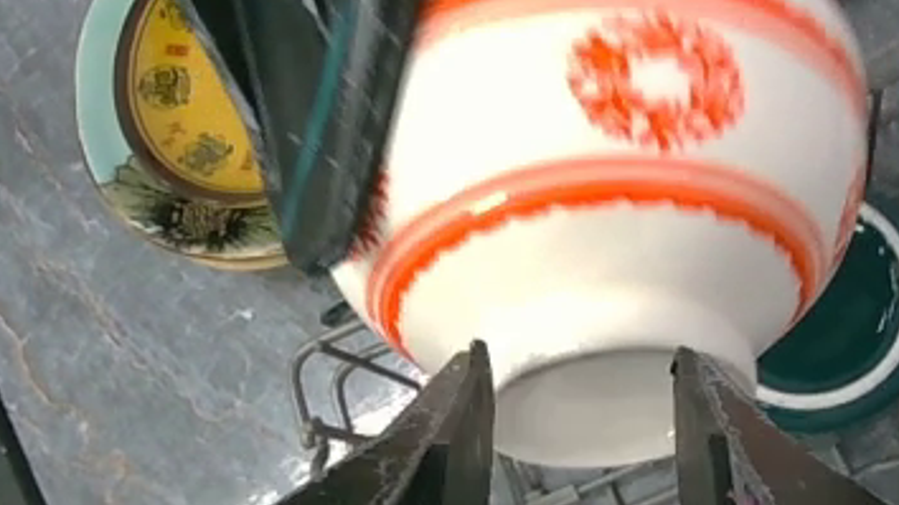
### To centre the red-and-white bowl at [628, 163] by extending the frame, which side should I extend, left or right?
a. left b. right
b. right

### If this image were split down the middle into two tiles, which tile would hold the part of the red-and-white bowl at [628, 163], left or right?
a. right b. left
a. right

